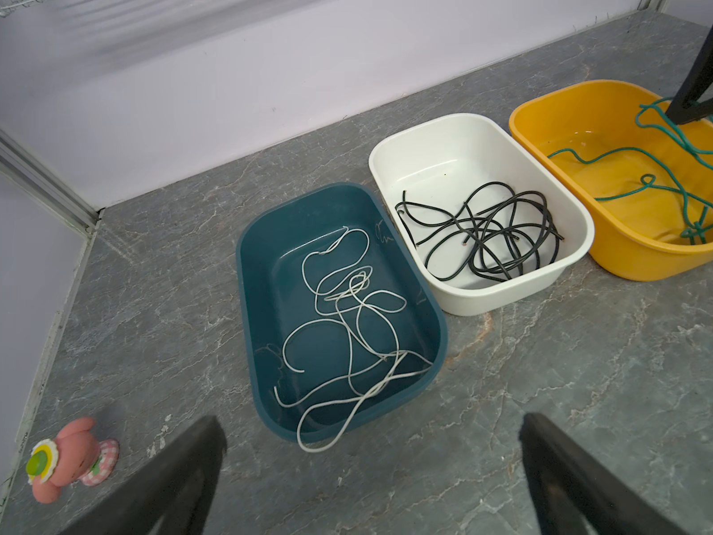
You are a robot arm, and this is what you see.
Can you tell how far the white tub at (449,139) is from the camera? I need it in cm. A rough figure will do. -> That's 41 centimeters.
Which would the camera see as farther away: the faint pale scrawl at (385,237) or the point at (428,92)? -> It's the point at (428,92).
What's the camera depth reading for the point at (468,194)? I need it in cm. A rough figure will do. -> Maybe 39 centimeters.
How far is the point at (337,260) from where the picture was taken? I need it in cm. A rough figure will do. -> It's roughly 38 centimeters from the lens.
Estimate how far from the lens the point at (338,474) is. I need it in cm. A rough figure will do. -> Somewhere near 26 centimeters.
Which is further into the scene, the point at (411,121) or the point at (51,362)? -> The point at (411,121) is farther.
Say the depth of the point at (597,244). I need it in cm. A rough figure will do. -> The camera is 29 centimeters from the point at (597,244).
